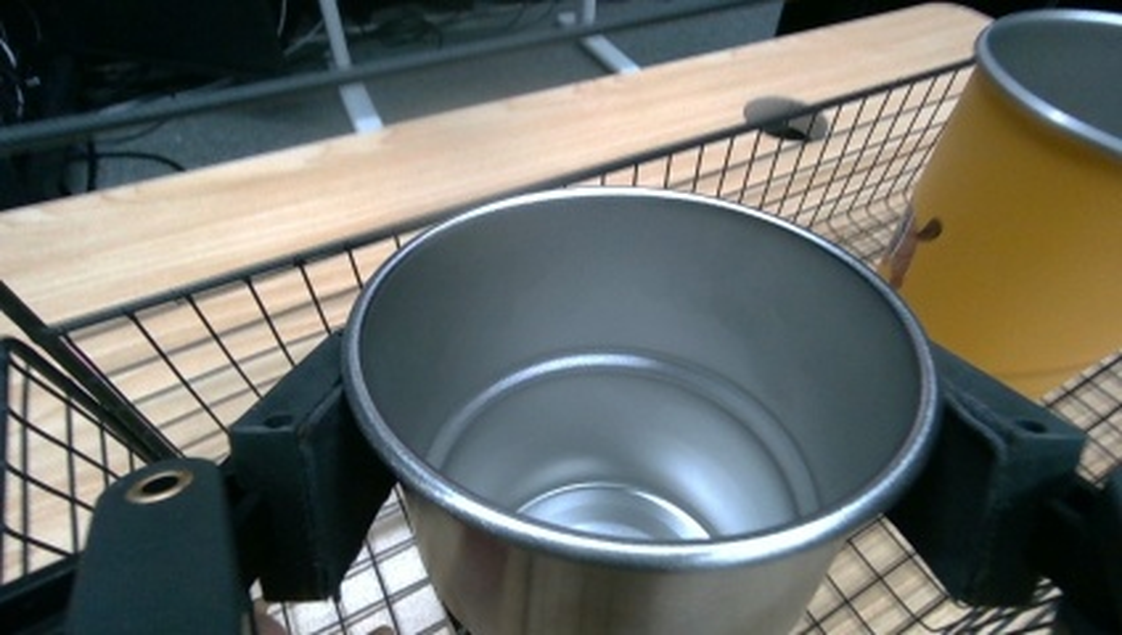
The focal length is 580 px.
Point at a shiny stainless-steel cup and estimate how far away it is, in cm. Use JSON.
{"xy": [641, 374], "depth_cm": 12.5}
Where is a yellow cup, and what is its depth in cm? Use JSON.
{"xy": [1004, 263], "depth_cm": 14.6}
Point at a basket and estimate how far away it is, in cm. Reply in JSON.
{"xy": [819, 152], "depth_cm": 31.8}
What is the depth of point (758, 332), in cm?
10.1
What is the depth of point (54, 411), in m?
0.197
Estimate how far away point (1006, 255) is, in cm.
14.5
